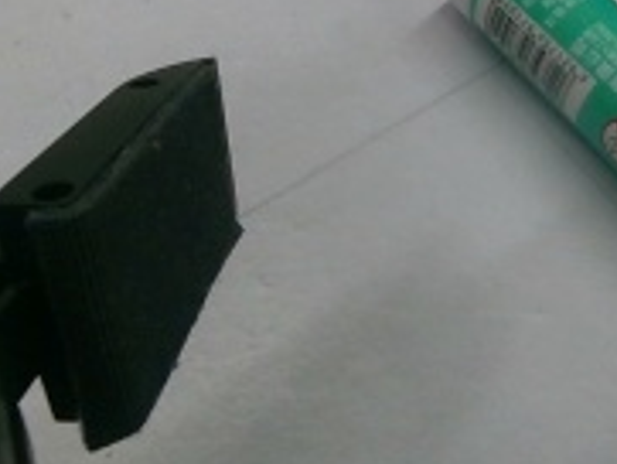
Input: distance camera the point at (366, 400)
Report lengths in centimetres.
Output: 13.0 cm, roughly.
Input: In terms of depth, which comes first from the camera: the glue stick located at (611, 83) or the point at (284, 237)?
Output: The glue stick located at (611, 83), I think.
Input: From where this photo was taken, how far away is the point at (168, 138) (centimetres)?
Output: About 9.2 cm from the camera.
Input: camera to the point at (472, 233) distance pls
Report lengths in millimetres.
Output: The depth is 141 mm.
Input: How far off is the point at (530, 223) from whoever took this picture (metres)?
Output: The camera is 0.140 m from the point at (530, 223).
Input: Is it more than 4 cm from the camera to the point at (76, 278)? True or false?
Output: True.
